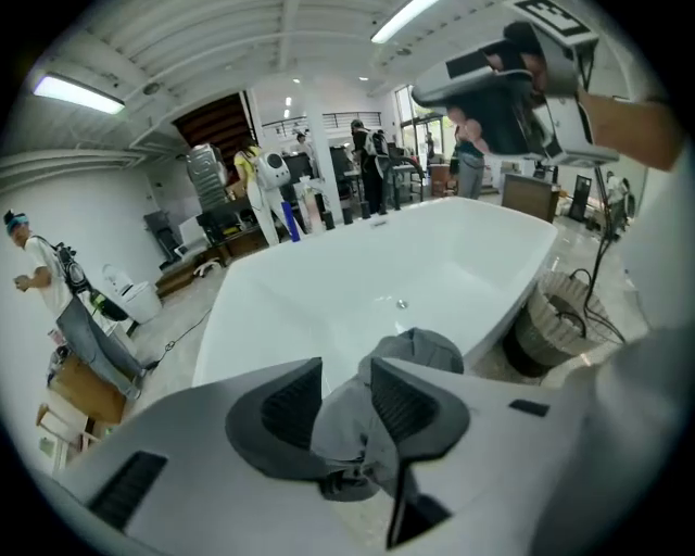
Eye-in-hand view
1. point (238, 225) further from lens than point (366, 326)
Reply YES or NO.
YES.
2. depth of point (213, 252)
About 2.32 m.
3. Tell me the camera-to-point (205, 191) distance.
About 2.11 m.
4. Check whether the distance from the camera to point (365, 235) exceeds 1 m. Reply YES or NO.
NO.
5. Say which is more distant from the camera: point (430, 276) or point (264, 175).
Point (264, 175).
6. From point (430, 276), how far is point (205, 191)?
About 3.51 m.
